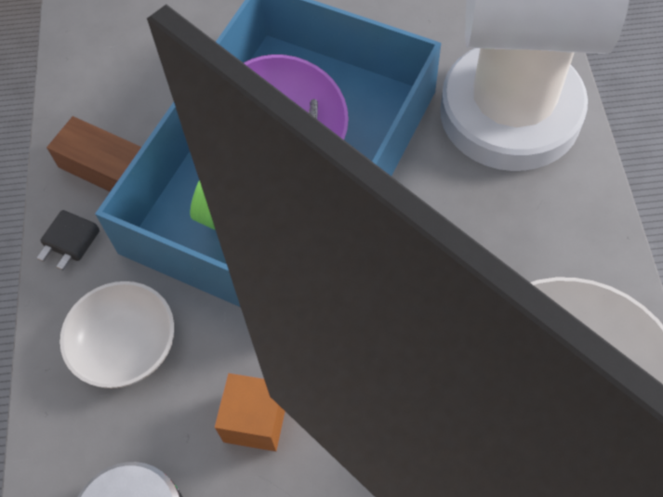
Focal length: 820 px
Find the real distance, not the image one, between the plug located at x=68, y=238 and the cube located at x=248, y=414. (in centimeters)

25.6 centimeters.

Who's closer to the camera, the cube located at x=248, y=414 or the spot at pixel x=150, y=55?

The cube located at x=248, y=414.

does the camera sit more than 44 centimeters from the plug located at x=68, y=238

Yes.

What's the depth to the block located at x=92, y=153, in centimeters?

79.1 centimeters.

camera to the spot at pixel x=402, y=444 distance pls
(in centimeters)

39.0 centimeters.

